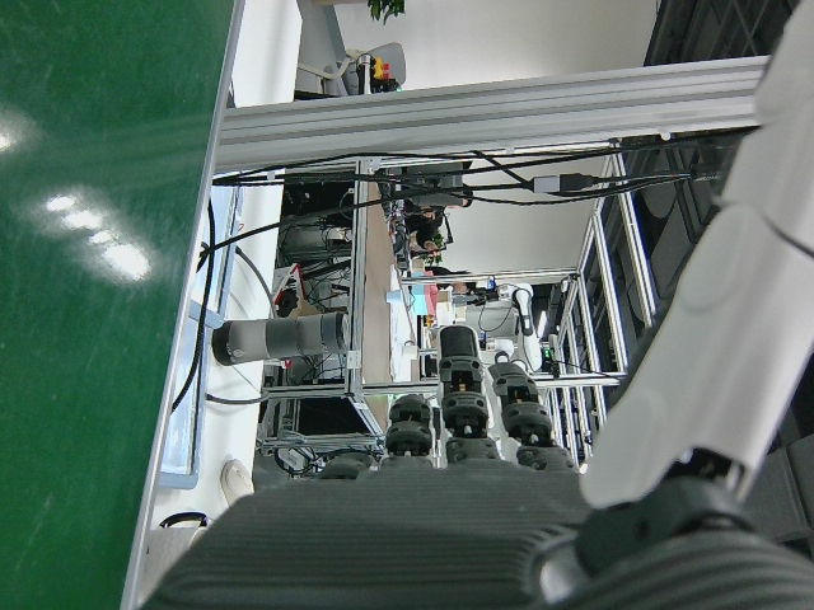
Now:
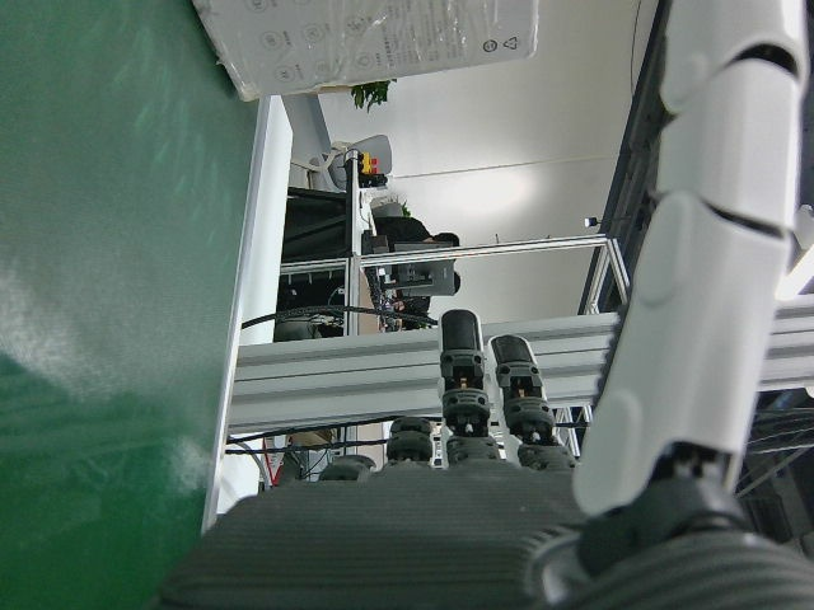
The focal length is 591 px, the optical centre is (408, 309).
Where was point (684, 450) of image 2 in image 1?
on the gripper
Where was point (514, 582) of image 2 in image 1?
on the gripper
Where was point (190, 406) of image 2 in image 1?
[202, 54]
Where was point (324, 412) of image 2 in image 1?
[303, 150]
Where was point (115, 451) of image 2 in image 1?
[160, 31]
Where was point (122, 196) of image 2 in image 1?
out of view
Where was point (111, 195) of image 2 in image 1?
out of view
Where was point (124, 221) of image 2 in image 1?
out of view
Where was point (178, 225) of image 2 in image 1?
out of view
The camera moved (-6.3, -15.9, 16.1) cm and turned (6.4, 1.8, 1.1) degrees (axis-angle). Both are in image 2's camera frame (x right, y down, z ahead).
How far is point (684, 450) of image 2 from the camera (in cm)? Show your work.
Match in image 1: it moves with the camera, so can't triangulate
Depth by eye: about 6.8 cm
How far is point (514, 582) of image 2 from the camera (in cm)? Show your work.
Match in image 1: it moves with the camera, so can't triangulate
Depth by eye: about 7.2 cm
